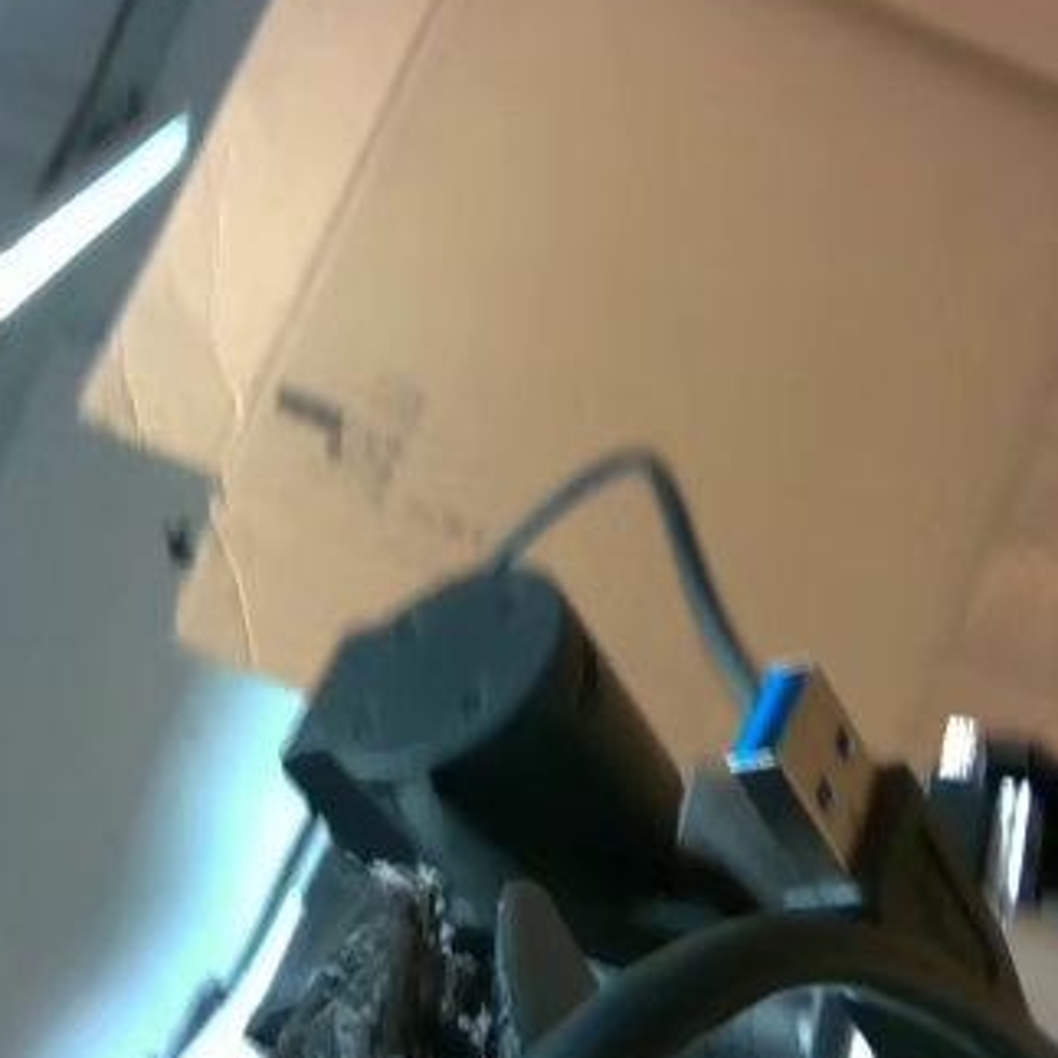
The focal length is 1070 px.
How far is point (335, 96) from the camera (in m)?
0.972
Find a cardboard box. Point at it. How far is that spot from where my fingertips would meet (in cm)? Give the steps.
Where the fingertips would meet: at (483, 929), depth ~ 9.5 cm
Cardboard box: at (660, 211), depth ~ 98.9 cm
Ahead = object depth - fingertip depth = 98.9 - 9.5 = 89.4 cm
Right of the fingertips ~ 16.2 cm
Down from the fingertips ~ -33.9 cm
Straight-line distance = sqrt(ahead**2 + right**2 + down**2) = sqrt(89.4**2 + 16.2**2 + (-33.9)**2) = 97.0 cm
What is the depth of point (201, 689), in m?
3.485
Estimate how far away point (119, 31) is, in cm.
318.1
